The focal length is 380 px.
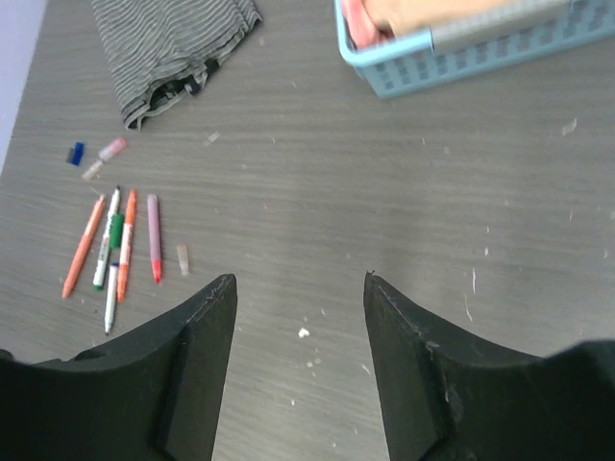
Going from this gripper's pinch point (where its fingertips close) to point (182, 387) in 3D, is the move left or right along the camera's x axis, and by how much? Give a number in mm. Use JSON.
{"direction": "left", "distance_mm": 25}

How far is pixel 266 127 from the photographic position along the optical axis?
401 mm

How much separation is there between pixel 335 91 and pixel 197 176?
0.591ft

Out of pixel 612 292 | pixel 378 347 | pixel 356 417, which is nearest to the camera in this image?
pixel 378 347

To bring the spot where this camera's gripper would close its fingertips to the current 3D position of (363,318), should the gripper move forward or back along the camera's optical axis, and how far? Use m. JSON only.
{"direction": "forward", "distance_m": 0.177}

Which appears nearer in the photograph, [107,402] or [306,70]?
[107,402]

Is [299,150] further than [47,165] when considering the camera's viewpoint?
No

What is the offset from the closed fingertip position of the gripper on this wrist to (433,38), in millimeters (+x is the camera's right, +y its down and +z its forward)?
(91, -151, 104)

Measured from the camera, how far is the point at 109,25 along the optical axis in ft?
1.738

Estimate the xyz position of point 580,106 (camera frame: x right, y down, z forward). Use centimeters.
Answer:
(21.1, -9.7, 28.2)

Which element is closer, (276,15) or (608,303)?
(608,303)

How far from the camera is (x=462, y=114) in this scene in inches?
12.52

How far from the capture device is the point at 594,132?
0.906ft

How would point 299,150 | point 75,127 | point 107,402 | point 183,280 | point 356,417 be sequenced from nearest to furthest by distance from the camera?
point 107,402 < point 356,417 < point 299,150 < point 183,280 < point 75,127

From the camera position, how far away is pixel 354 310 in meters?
0.331

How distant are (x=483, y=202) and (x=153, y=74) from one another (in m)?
0.402

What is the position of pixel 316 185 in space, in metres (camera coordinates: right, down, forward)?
(0.014, -0.047, 0.366)

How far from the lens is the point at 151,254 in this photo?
42.9 centimetres

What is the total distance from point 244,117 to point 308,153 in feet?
0.311

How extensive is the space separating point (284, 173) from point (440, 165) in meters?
0.149

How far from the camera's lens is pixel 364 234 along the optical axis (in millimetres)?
338

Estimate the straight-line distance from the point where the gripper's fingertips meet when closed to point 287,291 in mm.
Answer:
214

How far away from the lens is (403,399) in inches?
3.55

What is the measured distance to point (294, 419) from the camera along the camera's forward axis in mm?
337

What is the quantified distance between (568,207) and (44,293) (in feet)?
1.998

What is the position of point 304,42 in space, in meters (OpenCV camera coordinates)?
(0.002, -0.204, 0.399)

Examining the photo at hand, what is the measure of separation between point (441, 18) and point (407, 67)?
41 mm
